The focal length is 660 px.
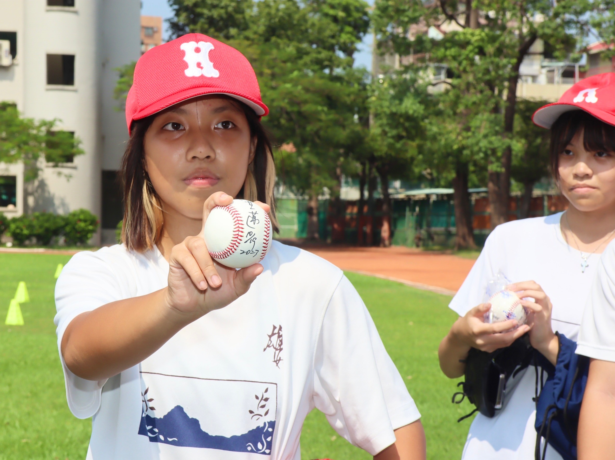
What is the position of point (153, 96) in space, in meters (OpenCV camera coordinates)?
(-0.43, -0.37, 1.82)

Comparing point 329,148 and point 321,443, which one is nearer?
point 321,443

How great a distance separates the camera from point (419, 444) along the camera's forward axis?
191cm

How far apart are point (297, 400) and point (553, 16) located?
24677 mm

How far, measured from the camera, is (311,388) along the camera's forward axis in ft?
6.16

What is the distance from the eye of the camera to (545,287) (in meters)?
2.70

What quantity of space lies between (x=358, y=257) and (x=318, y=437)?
22848 mm

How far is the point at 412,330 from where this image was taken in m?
9.83

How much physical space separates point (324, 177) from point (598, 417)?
2845 centimetres

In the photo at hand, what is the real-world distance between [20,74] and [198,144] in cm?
3258

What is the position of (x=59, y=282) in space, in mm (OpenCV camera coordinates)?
(-666, 141, 1769)

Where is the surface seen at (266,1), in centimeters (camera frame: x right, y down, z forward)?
(-216, -1213, 3494)

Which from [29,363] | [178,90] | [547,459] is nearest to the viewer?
[178,90]

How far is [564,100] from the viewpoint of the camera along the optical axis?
2.68 metres

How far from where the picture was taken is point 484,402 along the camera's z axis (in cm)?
260

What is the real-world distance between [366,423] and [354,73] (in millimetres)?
33116

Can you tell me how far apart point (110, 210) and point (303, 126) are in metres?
10.8

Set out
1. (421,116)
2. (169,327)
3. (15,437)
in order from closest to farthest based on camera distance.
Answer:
(169,327), (15,437), (421,116)

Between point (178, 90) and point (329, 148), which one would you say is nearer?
point (178, 90)

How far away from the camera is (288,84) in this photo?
29.1m

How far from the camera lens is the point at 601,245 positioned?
270 centimetres

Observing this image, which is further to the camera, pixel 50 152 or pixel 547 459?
pixel 50 152

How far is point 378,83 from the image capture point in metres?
27.7
